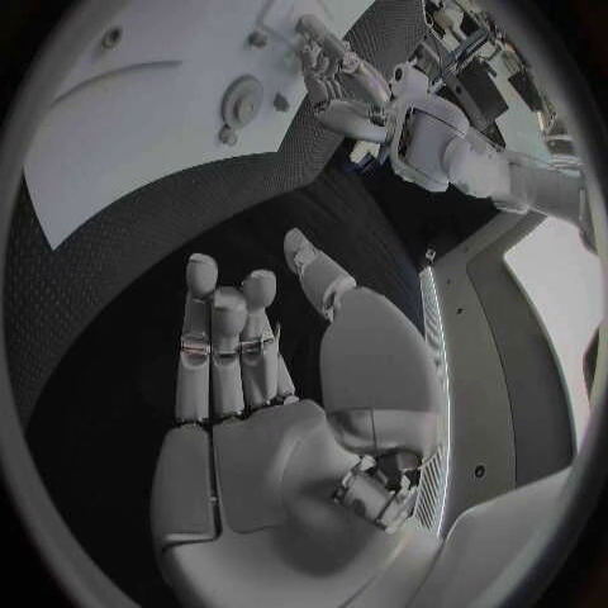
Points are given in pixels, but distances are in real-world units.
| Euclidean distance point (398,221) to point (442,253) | 83.4 cm |
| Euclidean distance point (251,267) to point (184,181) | 52.8 cm |
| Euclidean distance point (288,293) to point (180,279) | 45.3 cm |
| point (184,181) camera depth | 17.7 cm |
